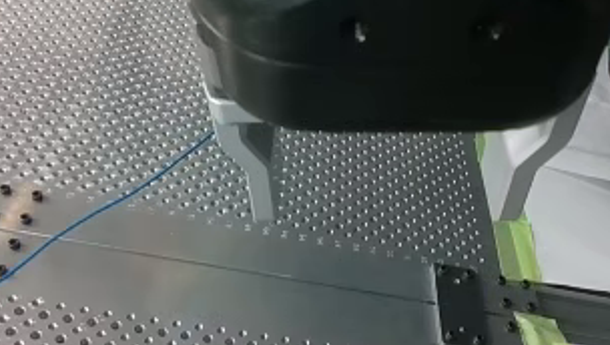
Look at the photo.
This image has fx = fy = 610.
If you measured straight from pixel (366, 213) to pixel (79, 187) with a ruler, what would you get?
Options: 309 millimetres | 176 millimetres
309 millimetres
Depth estimate for pixel (159, 181), please.
Options: 1284 millimetres | 667 millimetres
667 millimetres
Tell me the distance from the viewpoint to pixel (79, 187).
Options: 1785 millimetres | 637 millimetres | 380 millimetres | 1066 millimetres
637 millimetres
Depth difference? pixel (600, 123) vs. pixel (145, 161).
Options: 643 millimetres | 64 millimetres | 297 millimetres | 138 millimetres
297 millimetres
Which is nearest the camera out of pixel (366, 213) and pixel (57, 255)?
Options: pixel (366, 213) | pixel (57, 255)
pixel (57, 255)
Is distance camera to pixel (55, 187) smaller than 800 millimetres?
Options: Yes | No
Yes
